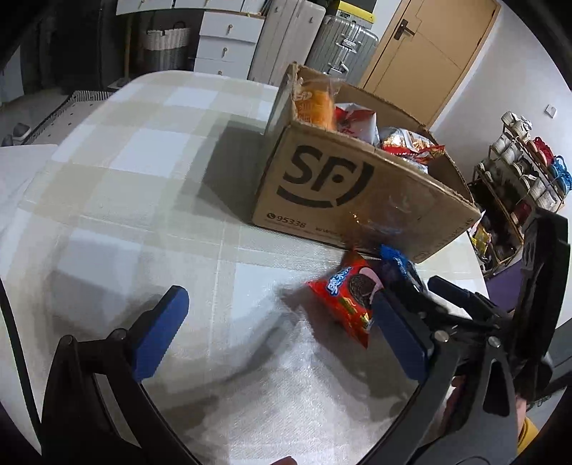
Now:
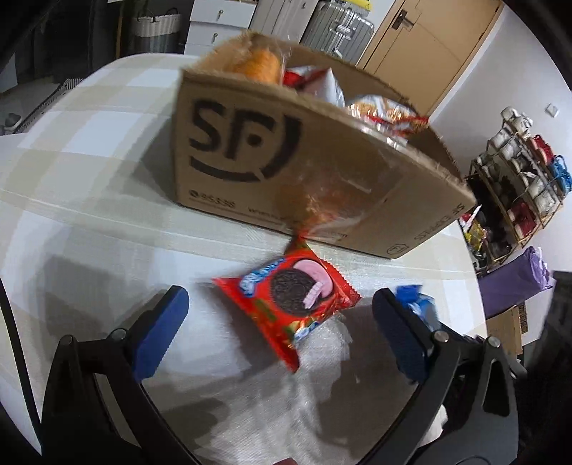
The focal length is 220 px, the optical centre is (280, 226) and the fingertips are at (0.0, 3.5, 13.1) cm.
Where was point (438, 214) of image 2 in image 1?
[453, 226]
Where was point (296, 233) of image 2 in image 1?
[349, 246]
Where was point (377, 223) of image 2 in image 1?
[410, 236]
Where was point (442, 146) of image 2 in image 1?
[456, 172]
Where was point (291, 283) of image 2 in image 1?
[360, 284]
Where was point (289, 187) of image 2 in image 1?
[351, 211]
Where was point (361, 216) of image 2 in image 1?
[399, 231]
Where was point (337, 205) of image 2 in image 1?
[384, 224]
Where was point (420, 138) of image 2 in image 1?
[437, 163]
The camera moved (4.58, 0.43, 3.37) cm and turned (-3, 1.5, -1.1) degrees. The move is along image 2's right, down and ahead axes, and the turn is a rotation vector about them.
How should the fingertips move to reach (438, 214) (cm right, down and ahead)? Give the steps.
Match in image 1: (453, 226)
Lens distortion: too large to triangulate
Depth by eye ~ 12.0 cm
Right of the camera ~ 10.6 cm
Down from the camera ~ -0.8 cm
From the fingertips = (right, down, depth) - fingertips = (10.6, -0.8, 12.0) - (0.0, 3.5, 13.1) = (10.6, -4.3, -1.1) cm
Is that point where the fingertips would close? no
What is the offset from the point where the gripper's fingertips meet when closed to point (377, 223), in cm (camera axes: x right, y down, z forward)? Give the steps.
Match in image 1: (410, 236)
Lens distortion: too large to triangulate
Depth by eye ~ 13.9 cm
Right of the camera ~ 6.6 cm
Down from the camera ~ -0.2 cm
From the fingertips = (right, down, depth) - fingertips = (6.6, -0.2, 13.9) - (0.0, 3.5, 13.1) = (6.6, -3.7, 0.8) cm
Is that point where the fingertips would close? no
